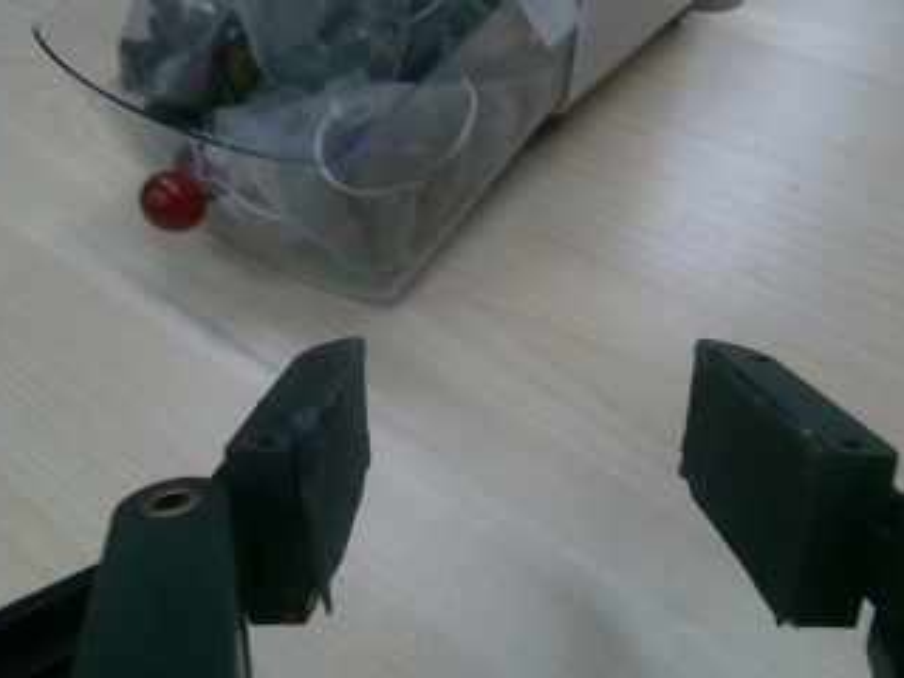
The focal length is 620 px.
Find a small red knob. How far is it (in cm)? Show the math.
Pixel: (170, 193)
Endpoints: (142, 200), (204, 200)
Size in the image = 204 − 142 = 62 px
Physical size ≈ 1.6 cm
Depth = focal length × physical size / size in the image = 620 × 1.6 / 62 = 16.0 cm
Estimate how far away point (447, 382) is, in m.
0.175
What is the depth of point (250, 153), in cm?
15.2
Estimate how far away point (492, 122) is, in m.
0.192
